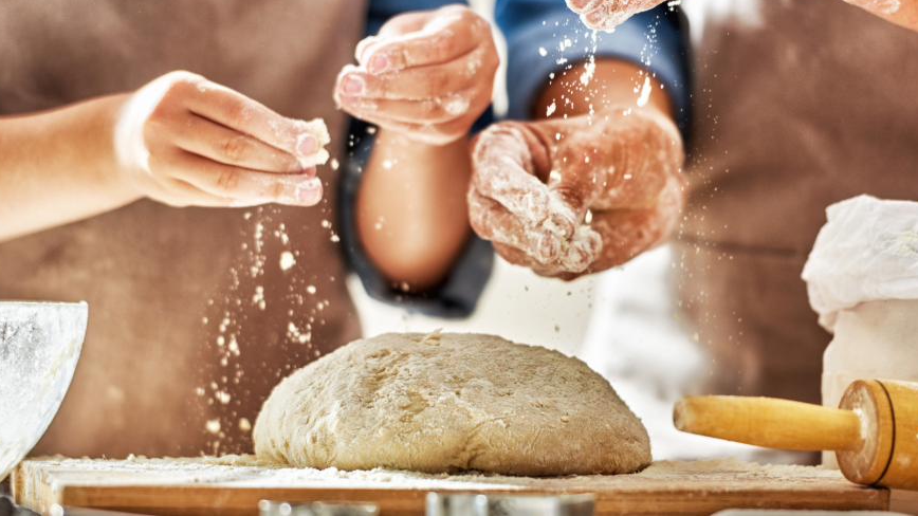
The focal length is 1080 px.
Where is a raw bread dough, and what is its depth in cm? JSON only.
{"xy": [448, 412], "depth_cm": 62.5}
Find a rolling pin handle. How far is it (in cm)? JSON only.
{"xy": [768, 422], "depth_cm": 59.1}
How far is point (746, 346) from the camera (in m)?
0.901
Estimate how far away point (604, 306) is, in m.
0.881
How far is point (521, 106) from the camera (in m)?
0.869
